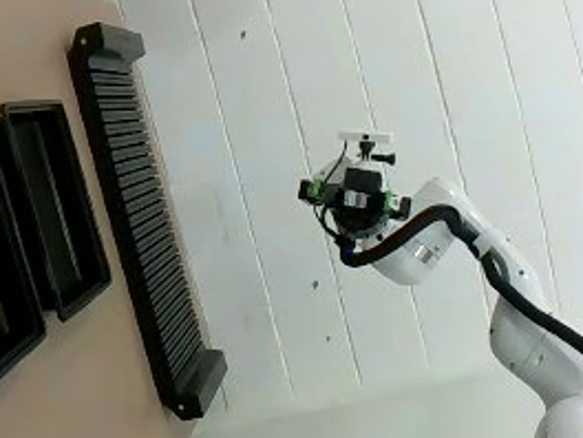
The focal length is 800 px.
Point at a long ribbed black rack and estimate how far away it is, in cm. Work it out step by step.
Location: (144, 226)
Endpoints: (96, 22), (200, 416)
Apparent size = √((200 - 96)² + (416 - 22)²) = 407 px
True size ≈ 47.5 cm
Depth = focal length × true size / apparent size = 800 × 47.5 / 407 = 93.4 cm
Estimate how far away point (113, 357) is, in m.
0.819
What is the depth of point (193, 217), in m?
2.114
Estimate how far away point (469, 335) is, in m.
2.041
